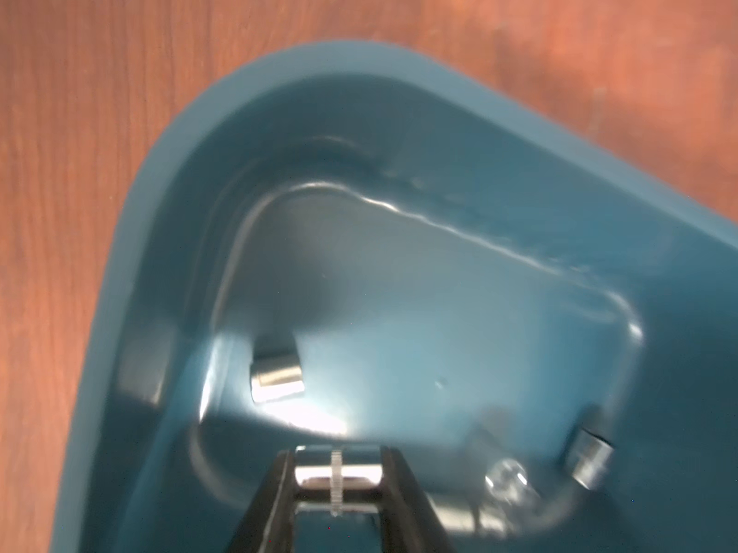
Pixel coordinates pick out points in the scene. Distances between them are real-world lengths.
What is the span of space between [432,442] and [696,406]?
121mm

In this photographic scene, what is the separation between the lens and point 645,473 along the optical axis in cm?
16.7

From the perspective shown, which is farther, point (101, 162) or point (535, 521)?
point (535, 521)

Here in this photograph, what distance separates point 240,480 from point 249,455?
0.012 m

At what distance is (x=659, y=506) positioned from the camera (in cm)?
16.0

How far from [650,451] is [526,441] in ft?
0.183

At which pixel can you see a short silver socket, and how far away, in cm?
[338, 475], 7.9 cm

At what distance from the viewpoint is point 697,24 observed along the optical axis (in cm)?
16.8

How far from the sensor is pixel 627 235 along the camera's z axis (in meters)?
0.116

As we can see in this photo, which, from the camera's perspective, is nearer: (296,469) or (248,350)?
(296,469)

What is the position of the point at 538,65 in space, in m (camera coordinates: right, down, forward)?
(0.074, -0.088, 0.146)

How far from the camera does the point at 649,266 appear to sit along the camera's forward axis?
138mm

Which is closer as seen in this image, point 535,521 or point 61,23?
point 61,23

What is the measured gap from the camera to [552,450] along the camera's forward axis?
0.603ft

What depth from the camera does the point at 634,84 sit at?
16.3 cm

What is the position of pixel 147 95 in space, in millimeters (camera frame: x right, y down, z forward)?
(-79, -60, 104)

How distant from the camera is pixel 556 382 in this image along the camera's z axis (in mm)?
177

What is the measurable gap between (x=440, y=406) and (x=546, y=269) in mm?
83
